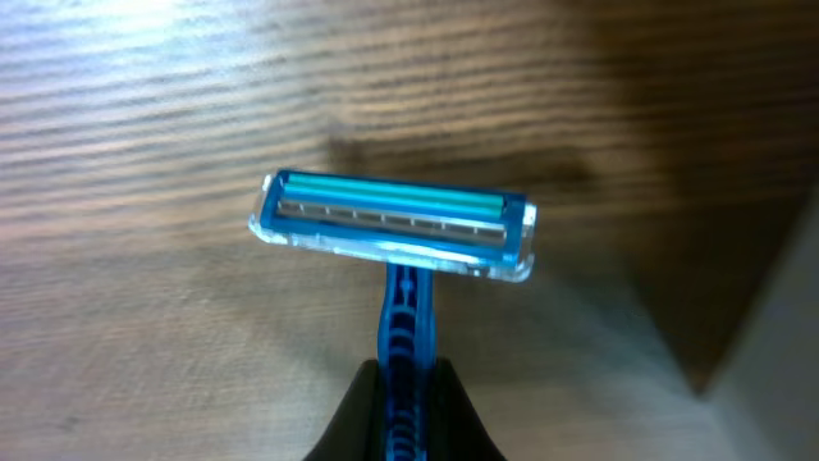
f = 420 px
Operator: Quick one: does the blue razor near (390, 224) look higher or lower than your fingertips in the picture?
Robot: higher
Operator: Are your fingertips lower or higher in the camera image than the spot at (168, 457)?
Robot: higher
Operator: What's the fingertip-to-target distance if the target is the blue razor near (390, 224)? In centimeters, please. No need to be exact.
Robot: 5
